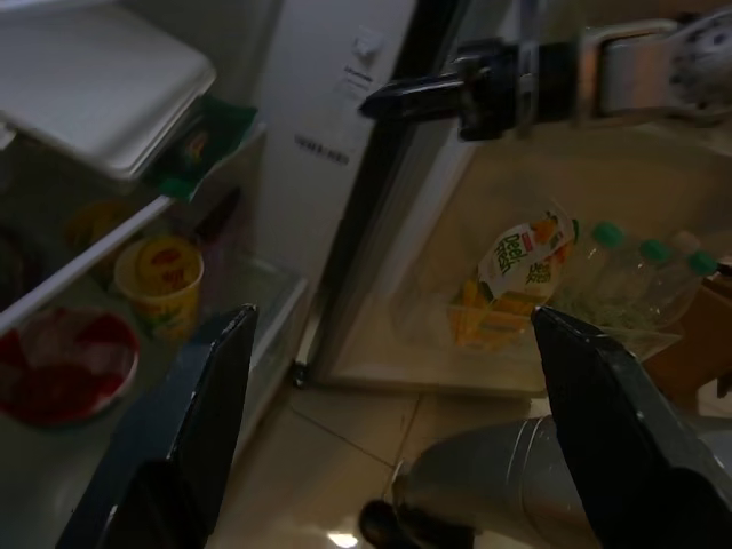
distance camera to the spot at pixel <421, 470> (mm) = 521
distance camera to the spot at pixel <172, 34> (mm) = 491
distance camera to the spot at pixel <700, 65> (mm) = 256
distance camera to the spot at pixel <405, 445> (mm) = 866
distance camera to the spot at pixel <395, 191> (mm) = 548
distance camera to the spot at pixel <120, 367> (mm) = 458
